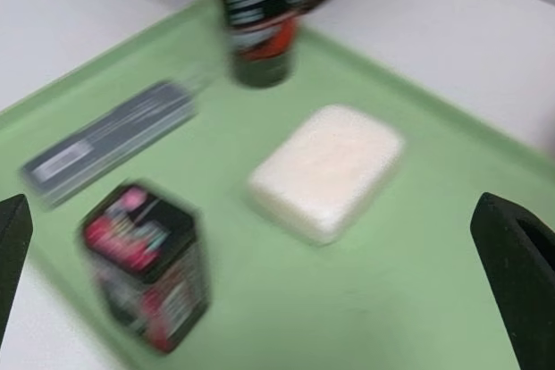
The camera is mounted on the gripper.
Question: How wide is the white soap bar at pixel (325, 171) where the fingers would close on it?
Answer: Approx. 62 mm

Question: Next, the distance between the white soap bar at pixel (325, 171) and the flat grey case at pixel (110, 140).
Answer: Approx. 141 mm

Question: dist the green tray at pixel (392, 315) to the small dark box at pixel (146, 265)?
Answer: Approx. 146 mm

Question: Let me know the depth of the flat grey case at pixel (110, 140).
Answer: Approx. 381 mm

